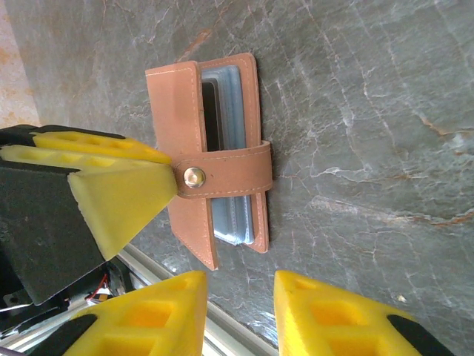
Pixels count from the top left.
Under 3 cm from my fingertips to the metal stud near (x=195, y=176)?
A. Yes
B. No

B

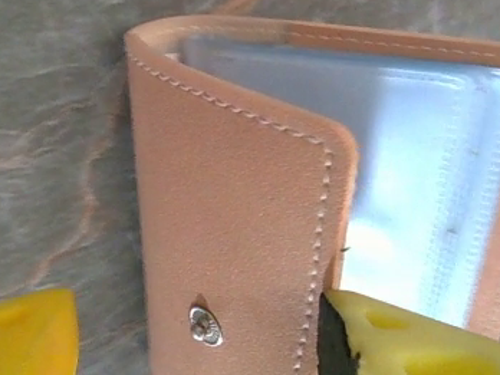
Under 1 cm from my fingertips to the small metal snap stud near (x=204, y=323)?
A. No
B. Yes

A

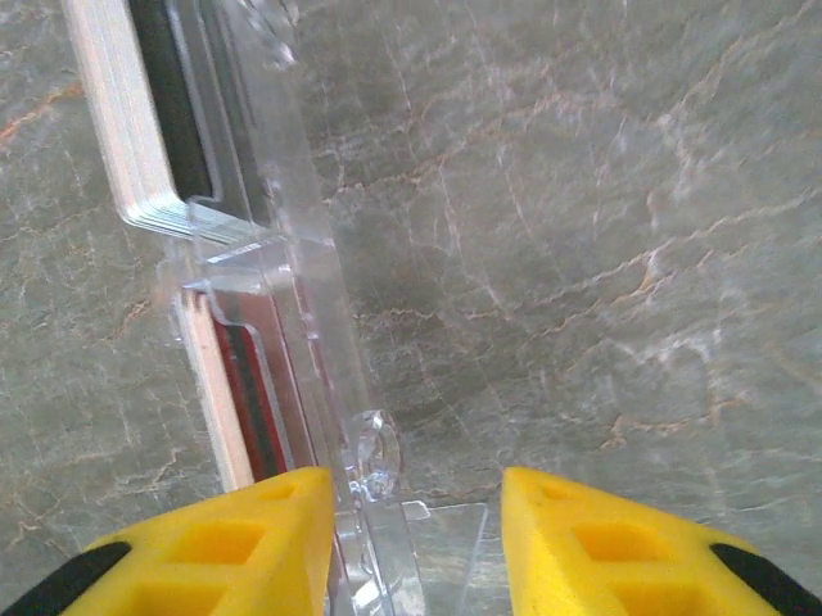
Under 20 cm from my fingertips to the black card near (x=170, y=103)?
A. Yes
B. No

A

